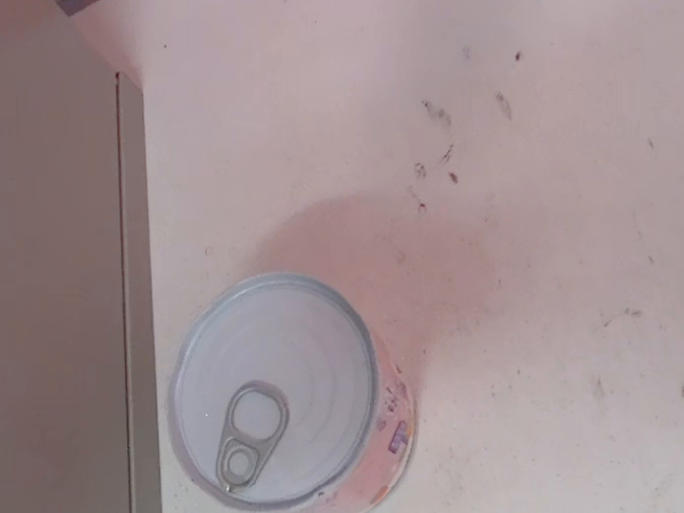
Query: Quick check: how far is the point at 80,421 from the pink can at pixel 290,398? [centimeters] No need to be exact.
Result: Roughly 9 cm
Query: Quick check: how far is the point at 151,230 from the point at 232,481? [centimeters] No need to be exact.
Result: Roughly 16 cm
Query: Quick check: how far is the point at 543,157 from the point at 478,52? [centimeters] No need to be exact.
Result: Roughly 6 cm
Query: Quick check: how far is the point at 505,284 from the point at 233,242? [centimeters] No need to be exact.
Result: Roughly 12 cm
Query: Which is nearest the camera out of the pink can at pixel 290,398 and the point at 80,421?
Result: The pink can at pixel 290,398
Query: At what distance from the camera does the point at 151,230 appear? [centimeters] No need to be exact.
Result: Roughly 33 cm
